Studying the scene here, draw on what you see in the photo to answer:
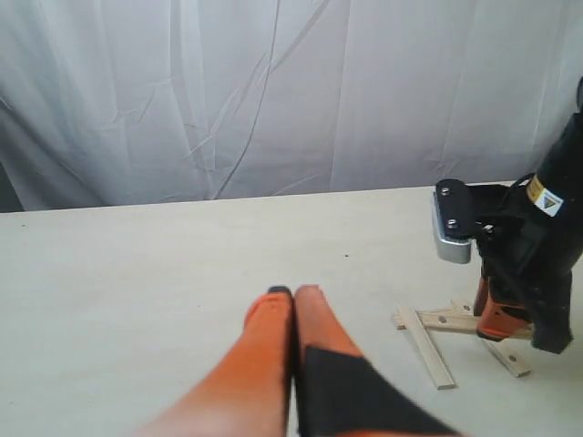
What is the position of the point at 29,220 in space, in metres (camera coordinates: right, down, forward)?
(-0.388, 0.034, 0.676)

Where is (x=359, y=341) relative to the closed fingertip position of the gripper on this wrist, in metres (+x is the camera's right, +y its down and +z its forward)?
(0.075, 0.127, 0.378)

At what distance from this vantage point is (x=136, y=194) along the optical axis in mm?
909

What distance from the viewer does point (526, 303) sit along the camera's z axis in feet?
1.138

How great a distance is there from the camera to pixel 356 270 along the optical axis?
61.6 centimetres

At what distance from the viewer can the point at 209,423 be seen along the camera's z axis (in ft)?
0.199

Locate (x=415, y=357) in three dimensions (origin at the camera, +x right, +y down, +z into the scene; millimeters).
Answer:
(135, 171, 485)

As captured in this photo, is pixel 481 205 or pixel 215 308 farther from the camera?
pixel 215 308

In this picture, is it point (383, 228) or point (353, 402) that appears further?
point (383, 228)

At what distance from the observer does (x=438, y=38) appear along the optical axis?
0.853m

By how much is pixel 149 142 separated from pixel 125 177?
0.091m

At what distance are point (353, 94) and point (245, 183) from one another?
0.284m

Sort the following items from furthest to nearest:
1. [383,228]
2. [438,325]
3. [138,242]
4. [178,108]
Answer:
[178,108] → [383,228] → [138,242] → [438,325]

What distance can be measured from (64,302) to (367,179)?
0.666 m

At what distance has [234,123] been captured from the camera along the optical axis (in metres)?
0.861

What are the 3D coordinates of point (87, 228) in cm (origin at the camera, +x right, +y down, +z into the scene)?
(-29.8, 4.5, 66.5)

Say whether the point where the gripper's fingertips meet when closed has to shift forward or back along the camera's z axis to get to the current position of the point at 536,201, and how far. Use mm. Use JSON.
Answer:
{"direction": "forward", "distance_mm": 201}

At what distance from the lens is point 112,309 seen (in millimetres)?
517

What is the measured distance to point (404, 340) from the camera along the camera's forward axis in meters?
0.506

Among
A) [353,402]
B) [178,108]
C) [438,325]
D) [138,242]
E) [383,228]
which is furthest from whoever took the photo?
[178,108]

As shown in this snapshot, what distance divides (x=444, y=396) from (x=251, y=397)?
0.436m

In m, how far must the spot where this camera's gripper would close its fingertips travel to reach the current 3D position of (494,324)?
0.345

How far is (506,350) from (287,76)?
1.870 feet

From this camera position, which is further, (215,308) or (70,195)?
(70,195)

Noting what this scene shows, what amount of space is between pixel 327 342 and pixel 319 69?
798 mm

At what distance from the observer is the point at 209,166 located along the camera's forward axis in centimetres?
89.9

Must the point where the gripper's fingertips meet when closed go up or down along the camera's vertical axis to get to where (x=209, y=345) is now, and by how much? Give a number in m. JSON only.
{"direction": "down", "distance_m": 0.125}
